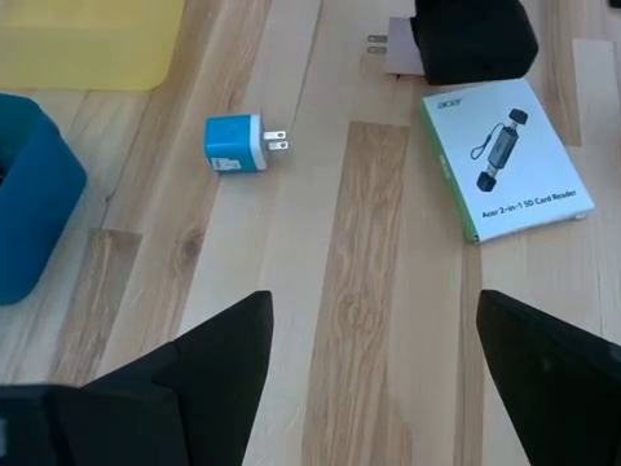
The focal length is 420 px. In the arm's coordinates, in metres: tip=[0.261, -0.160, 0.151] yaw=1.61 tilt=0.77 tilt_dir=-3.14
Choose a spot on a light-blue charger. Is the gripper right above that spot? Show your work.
Light-blue charger: pixel (236, 140)
Spot straight below the gripper: (348, 376)
Offset right in the image: about -0.077 m
Offset up in the image: about 0.149 m
Image right, in the arm's axes = (cos(yaw), sin(yaw)) = (cos(1.61), sin(1.61)) = (-0.039, 0.999)
Image up, in the arm's axes = (-sin(yaw), cos(yaw)) = (-0.999, -0.039)
Move = offset right * image right + offset up * image up = -0.077 * (-0.039, 0.999) + 0.149 * (-0.999, -0.039) = (-0.146, -0.083) m
Target = tip + move = (0.261, -0.160) + (-0.146, -0.083) = (0.115, -0.243) m
Distance to move = sqrt((-0.146)^2 + (-0.083)^2) = 0.168 m
Lined up (within 0.02 m)? 0.168 >= 0.02, so no
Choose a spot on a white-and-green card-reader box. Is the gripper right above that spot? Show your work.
White-and-green card-reader box: pixel (506, 155)
Spot straight below the gripper: (348, 376)
Offset right in the image: about 0.113 m
Offset up in the image: about 0.149 m
Image right, in the arm's axes = (cos(yaw), sin(yaw)) = (cos(1.61), sin(1.61)) = (-0.039, 0.999)
Image up, in the arm's axes = (-sin(yaw), cos(yaw)) = (-0.999, -0.039)
Move = offset right * image right + offset up * image up = 0.113 * (-0.039, 0.999) + 0.149 * (-0.999, -0.039) = (-0.153, 0.107) m
Target = tip + move = (0.261, -0.160) + (-0.153, 0.107) = (0.108, -0.053) m
Distance to move = sqrt((-0.153)^2 + 0.107^2) = 0.187 m
Lined up (within 0.02 m)? 0.187 >= 0.02, so no
